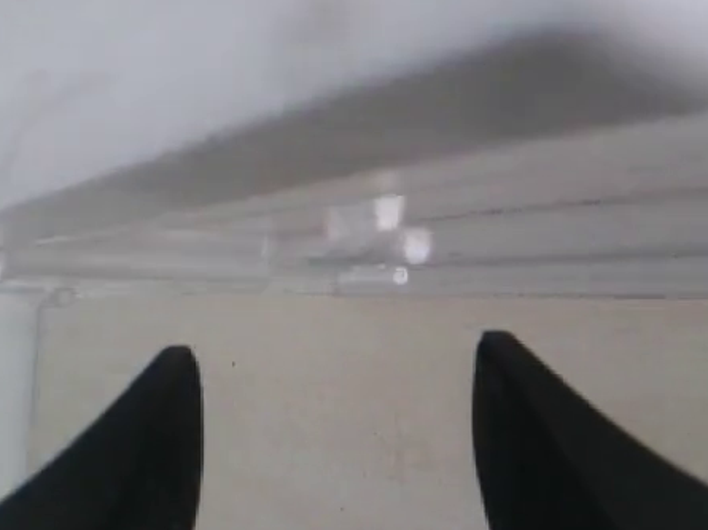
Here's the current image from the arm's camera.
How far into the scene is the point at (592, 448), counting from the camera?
The point at (592, 448) sits about 8.9 centimetres away.
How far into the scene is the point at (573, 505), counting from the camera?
The point at (573, 505) sits about 7.8 centimetres away.
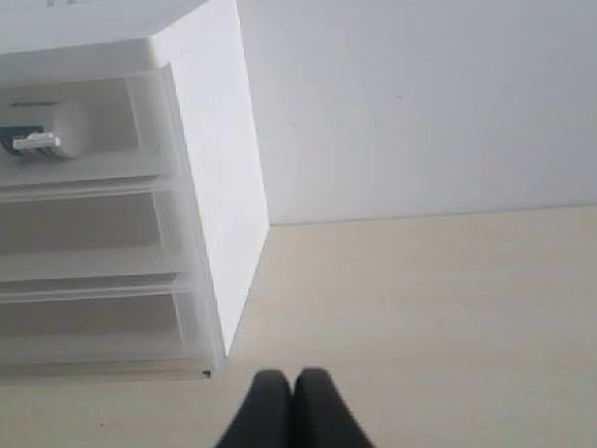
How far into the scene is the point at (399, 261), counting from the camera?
The point at (399, 261) sits about 61.1 centimetres away.
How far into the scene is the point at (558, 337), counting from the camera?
The point at (558, 337) sits about 48.1 centimetres away.
